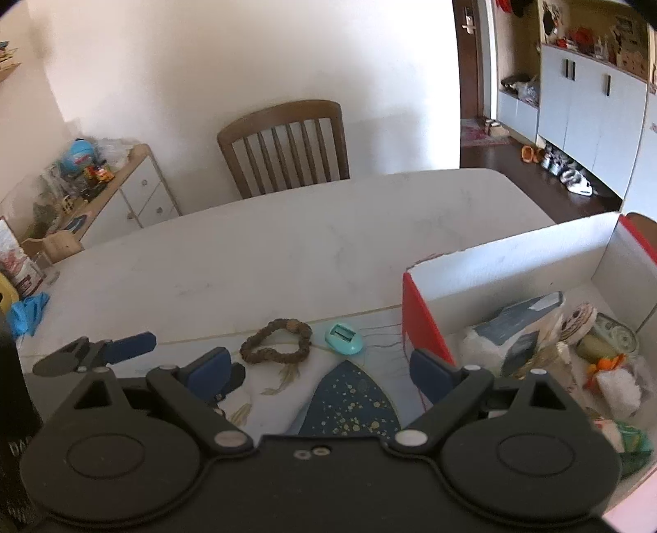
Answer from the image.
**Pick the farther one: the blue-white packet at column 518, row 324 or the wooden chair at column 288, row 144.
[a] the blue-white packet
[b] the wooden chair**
[b]

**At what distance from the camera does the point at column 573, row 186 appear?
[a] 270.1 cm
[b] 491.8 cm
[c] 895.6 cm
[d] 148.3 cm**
[d]

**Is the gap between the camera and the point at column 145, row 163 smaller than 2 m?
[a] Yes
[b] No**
[a]

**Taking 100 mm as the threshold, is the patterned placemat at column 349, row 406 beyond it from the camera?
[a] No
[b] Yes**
[b]

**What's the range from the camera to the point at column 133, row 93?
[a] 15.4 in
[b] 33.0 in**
[b]

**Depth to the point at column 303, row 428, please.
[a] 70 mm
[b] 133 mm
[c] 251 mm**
[c]

